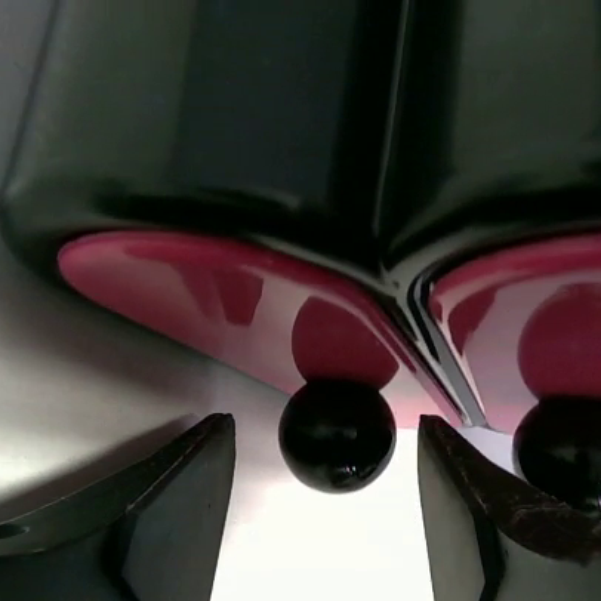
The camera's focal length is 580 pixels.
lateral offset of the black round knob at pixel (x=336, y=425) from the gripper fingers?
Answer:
Should be 4 mm to the right.
